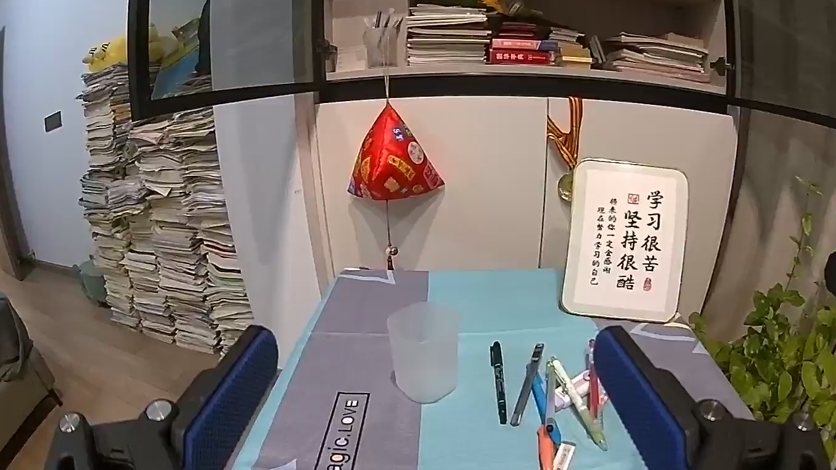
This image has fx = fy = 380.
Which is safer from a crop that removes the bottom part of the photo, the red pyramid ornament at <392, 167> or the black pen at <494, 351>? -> the red pyramid ornament
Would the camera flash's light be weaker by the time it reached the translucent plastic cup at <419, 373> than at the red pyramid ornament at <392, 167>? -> no
